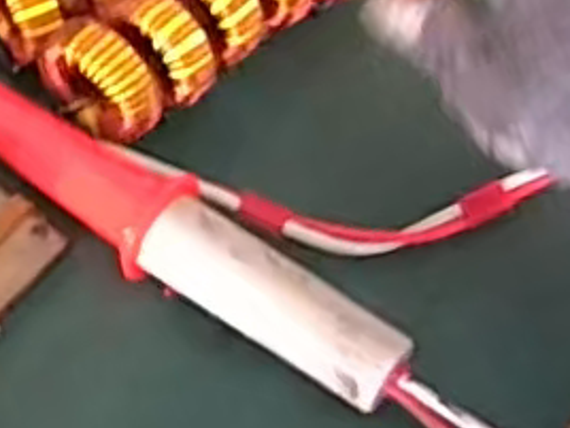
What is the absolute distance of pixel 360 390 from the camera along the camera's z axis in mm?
411

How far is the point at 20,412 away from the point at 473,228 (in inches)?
7.25

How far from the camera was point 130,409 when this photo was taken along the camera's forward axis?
429 millimetres

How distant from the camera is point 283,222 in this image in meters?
0.46

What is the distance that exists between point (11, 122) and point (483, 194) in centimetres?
18.4

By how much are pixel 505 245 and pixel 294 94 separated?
0.10 metres

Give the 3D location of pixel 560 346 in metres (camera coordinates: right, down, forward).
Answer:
(0.101, 0.048, 0.463)

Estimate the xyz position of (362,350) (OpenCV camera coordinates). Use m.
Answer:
(0.026, 0.045, 0.413)

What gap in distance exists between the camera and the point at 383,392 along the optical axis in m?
0.41

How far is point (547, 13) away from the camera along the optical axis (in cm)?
35.7

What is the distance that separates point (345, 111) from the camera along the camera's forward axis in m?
0.51

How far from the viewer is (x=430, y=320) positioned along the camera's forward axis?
18.42 inches

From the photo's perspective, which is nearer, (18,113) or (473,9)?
(473,9)

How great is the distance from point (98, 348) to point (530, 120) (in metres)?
0.17

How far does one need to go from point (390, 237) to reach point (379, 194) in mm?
39

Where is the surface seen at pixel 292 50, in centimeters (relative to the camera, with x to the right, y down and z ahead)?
(0.3, -6.8, 50.2)

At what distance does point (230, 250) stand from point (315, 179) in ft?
0.29

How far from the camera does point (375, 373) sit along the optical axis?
412 millimetres

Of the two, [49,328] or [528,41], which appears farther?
[49,328]

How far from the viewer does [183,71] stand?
0.47m
